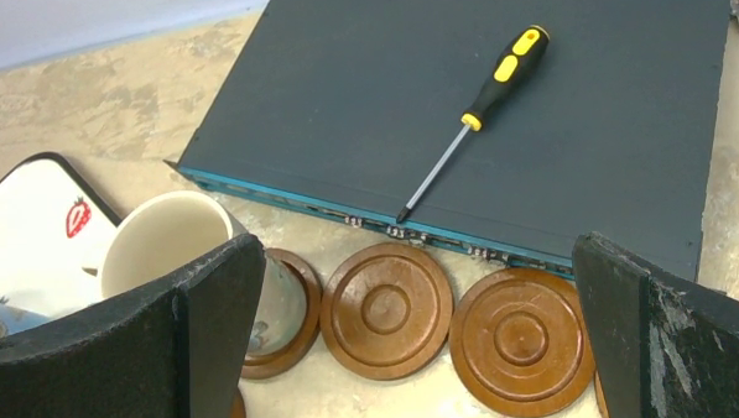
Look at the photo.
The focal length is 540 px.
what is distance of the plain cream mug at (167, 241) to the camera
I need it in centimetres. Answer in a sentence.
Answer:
The camera is separated from the plain cream mug at (167, 241) by 38.1 centimetres.
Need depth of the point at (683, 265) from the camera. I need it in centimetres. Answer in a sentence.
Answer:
Measured from the camera, the point at (683, 265) is 34.5 centimetres away.
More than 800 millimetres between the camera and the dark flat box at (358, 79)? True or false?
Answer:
False
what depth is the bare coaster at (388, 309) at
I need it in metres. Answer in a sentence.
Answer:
Relative to the camera, the bare coaster at (388, 309) sits at a depth of 0.435 metres.
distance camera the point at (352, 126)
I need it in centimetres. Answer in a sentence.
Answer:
In this image, the depth of the point at (352, 126) is roughly 47.3 centimetres.
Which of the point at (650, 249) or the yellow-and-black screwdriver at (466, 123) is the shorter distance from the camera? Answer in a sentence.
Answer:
Looking at the point at (650, 249) and the yellow-and-black screwdriver at (466, 123), the camera sits closer to the point at (650, 249).
